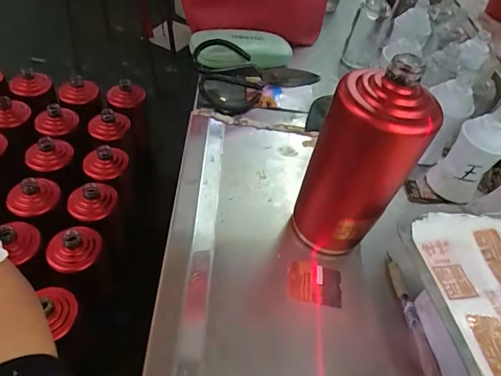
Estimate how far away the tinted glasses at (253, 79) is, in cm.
57.5
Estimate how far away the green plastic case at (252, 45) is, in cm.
60.0
